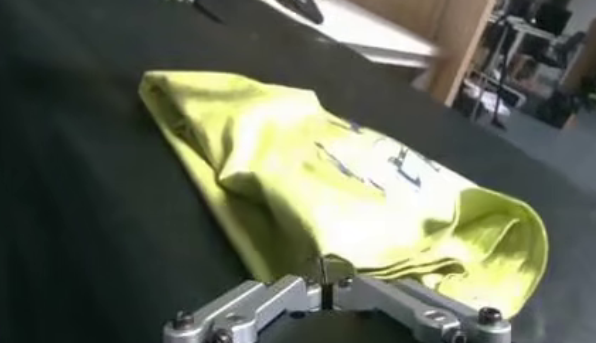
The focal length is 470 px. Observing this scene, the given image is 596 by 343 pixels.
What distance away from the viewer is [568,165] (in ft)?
9.589

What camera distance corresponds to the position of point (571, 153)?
313.6 cm

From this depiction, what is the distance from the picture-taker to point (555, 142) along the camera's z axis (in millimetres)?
3245

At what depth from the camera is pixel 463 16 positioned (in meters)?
1.275

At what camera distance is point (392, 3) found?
5.464 feet

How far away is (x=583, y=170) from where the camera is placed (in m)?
2.907

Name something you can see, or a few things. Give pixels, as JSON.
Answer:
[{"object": "shirt", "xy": [324, 173]}]
